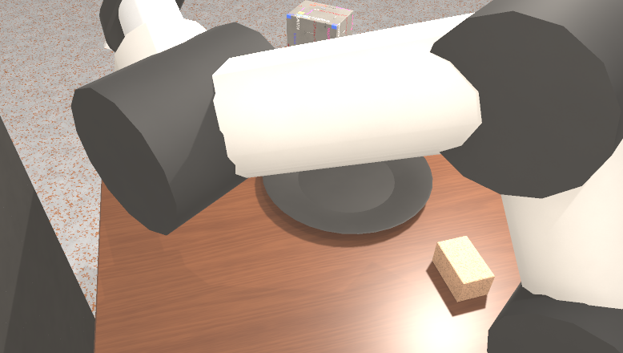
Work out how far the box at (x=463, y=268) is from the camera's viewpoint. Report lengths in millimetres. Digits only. 604
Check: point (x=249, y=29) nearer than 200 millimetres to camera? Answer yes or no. no
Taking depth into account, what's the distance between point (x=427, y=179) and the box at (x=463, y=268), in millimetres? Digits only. 179
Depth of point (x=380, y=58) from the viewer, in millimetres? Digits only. 282
